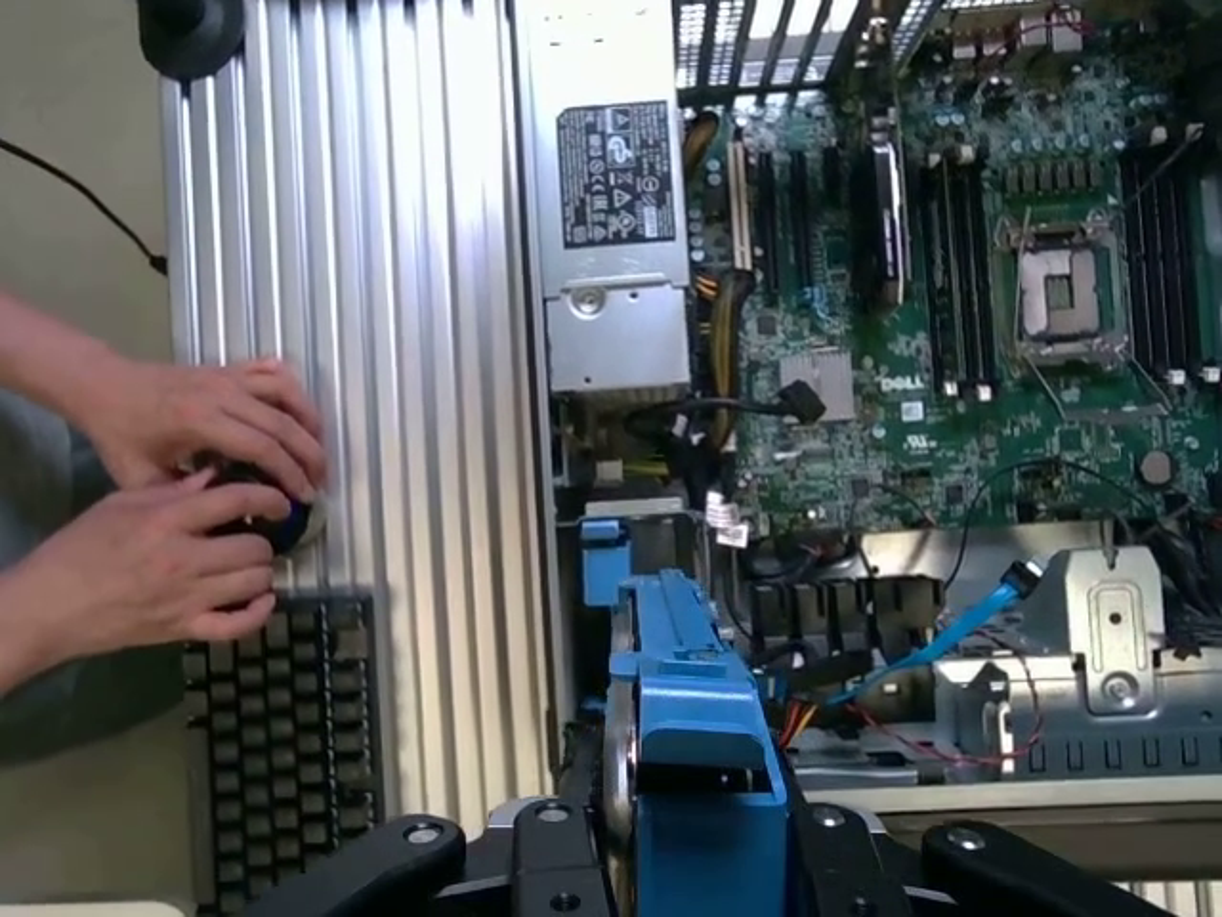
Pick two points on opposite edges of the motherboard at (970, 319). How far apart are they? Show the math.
Real span ≈ 29.9 cm
Edges: (921, 61), (1009, 521)
Span in pixels = sqrt((1009 - 921)^2 + (521 - 61)^2) = 468 px
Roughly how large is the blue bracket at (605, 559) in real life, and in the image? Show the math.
Real span ≈ 4.1 cm
Edges: (604, 519), (608, 607)
Span in pixels = sqrt((608 - 604)^2 + (607 - 519)^2) = 88 px
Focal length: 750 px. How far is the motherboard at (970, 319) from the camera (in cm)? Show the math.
Distance from the camera = focal length * real span / span in pixels = 750 * 29.9 / 468 = 47.9 cm
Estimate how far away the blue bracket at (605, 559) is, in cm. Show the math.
Distance from the camera = focal length * real span / span in pixels = 750 * 4.1 / 88 = 34.9 cm
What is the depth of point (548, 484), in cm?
33.4
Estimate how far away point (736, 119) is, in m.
0.485
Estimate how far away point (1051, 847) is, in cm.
32.1
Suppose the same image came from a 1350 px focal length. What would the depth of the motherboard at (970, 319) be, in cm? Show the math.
Distance from the camera = focal length * real span / span in pixels = 1350 * 29.9 / 468 = 86.2 cm
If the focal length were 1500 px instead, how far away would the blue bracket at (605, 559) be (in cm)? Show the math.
Distance from the camera = focal length * real span / span in pixels = 1500 * 4.1 / 88 = 69.9 cm
